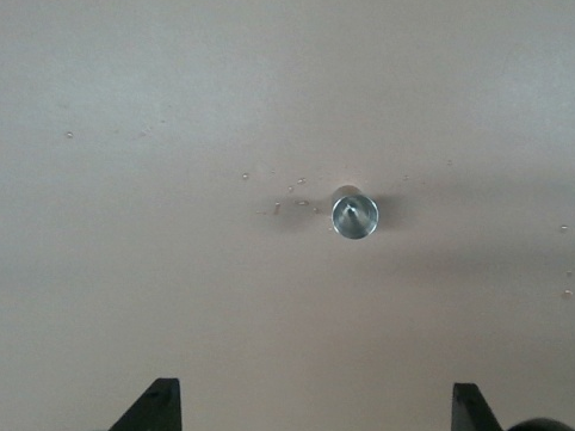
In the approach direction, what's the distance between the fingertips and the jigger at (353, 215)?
0.324 m in the pointing direction.

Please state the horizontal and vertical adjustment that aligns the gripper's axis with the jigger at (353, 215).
Shift 0.018 m to the right and 0.050 m up.

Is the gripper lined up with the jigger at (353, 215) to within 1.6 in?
No

